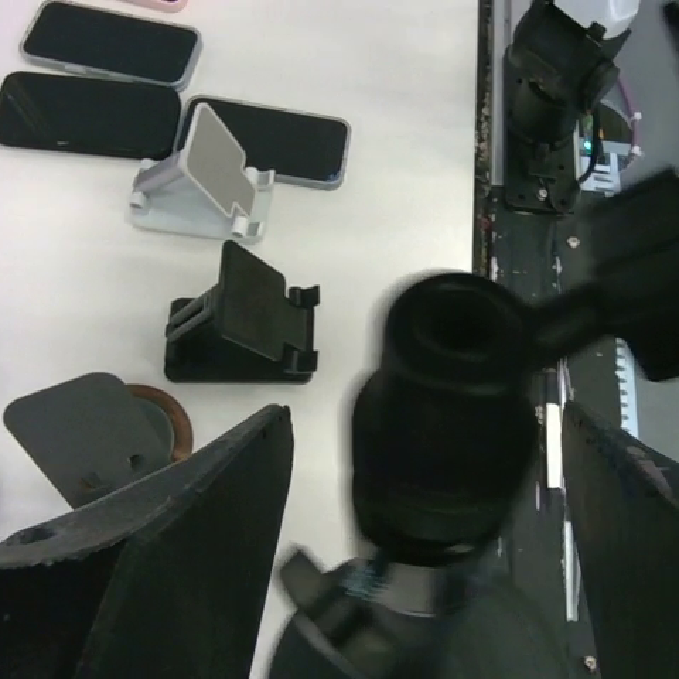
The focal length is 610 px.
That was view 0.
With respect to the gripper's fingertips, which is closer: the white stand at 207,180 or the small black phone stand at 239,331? the small black phone stand
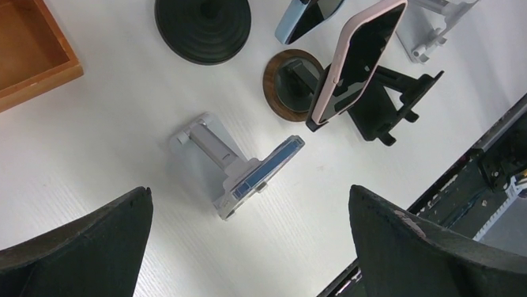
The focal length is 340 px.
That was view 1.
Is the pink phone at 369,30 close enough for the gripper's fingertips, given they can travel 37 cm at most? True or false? true
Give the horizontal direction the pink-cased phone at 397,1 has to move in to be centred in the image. left
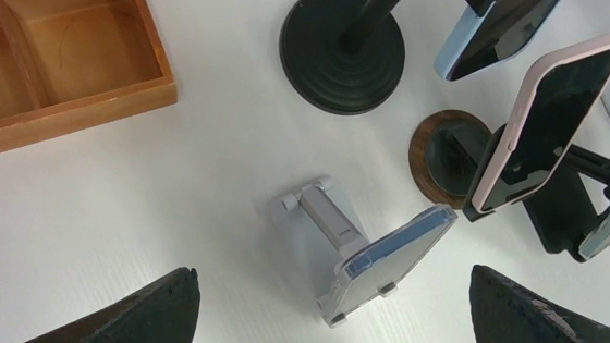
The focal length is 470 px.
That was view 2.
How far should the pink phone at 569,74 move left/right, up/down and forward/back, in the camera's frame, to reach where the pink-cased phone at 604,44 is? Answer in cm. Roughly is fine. right by 2 cm, then up by 2 cm, then back by 0 cm
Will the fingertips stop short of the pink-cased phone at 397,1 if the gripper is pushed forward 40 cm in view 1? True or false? false
